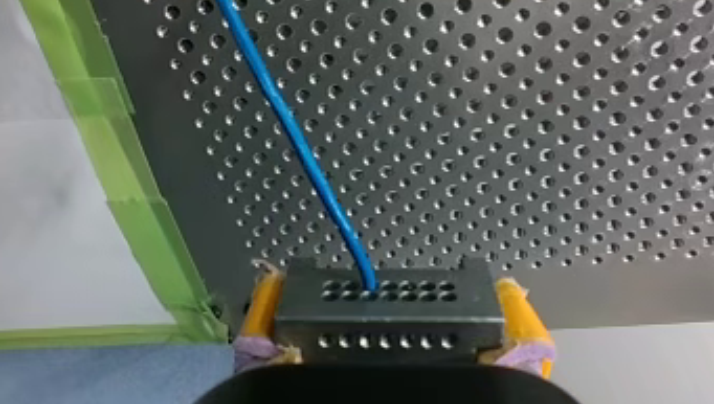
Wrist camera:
(1) From this vantage point, how far off is point 551,296 in cm?
Solution: 45.3
(2) How far away does point 403,202 sit from the point where this was shot in cm?
Solution: 41.8
(3) Looking at this photo, what's the depth of point 390,105 in cm?
Solution: 37.7
